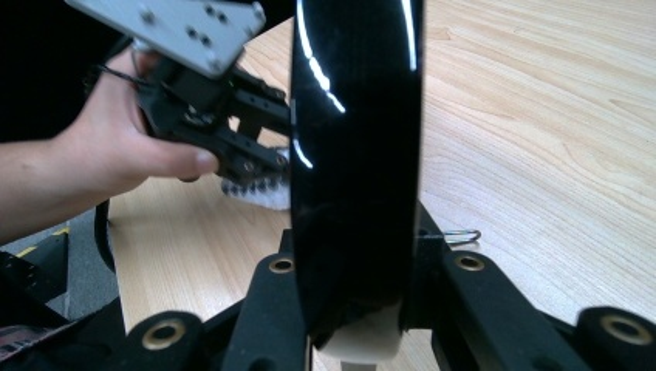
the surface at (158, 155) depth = 7.8 inches
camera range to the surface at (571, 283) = 7.7 inches
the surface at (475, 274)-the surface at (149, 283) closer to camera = The surface at (475, 274)
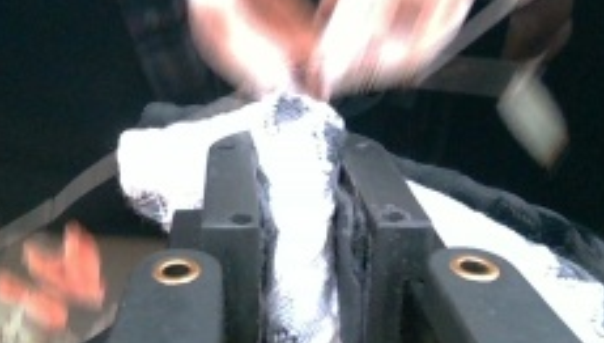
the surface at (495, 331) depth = 2.4 inches
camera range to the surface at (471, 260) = 2.9 inches
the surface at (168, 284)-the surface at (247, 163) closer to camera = The surface at (168, 284)
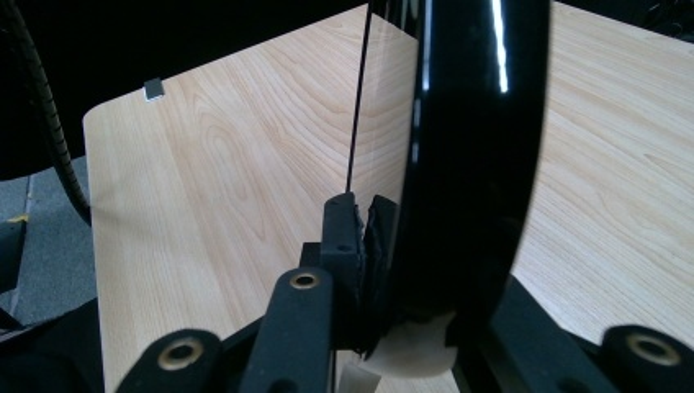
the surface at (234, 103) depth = 16.0 inches
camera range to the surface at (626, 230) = 9.4 inches
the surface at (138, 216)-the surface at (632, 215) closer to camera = The surface at (632, 215)
